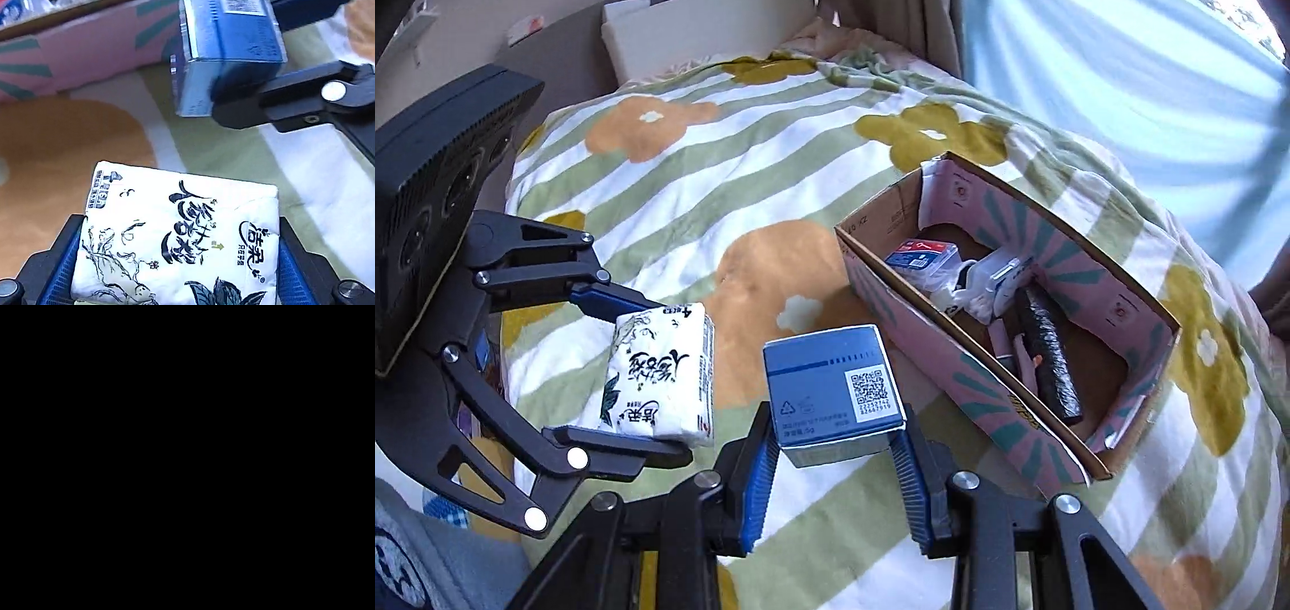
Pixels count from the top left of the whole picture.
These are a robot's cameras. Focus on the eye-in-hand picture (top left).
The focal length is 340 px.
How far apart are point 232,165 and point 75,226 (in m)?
0.17

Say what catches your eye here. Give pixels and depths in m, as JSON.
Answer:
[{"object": "white tissue pack", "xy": [178, 246], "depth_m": 0.102}, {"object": "pink cardboard box", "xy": [68, 57], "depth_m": 0.238}]

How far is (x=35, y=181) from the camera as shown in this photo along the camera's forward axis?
0.24 metres

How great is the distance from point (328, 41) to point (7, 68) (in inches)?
11.81

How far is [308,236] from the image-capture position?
239mm

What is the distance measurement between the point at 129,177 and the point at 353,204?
8.14 inches

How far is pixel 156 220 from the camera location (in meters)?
0.11

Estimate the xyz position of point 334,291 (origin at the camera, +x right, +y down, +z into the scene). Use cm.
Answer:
(3.9, 3.6, 7.8)

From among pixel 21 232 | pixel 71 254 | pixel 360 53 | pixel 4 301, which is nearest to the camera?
pixel 4 301

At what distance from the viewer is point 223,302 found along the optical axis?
9.6 centimetres

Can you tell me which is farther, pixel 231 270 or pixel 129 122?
pixel 129 122

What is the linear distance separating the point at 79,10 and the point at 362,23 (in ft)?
1.01

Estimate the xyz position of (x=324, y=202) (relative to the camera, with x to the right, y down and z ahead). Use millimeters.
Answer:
(107, 38, 250)

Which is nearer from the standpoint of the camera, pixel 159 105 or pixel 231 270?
pixel 231 270

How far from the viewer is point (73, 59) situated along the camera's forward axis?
0.797ft

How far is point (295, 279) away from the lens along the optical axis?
8.9 cm

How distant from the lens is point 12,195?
0.752 ft

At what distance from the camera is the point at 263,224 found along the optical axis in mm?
109
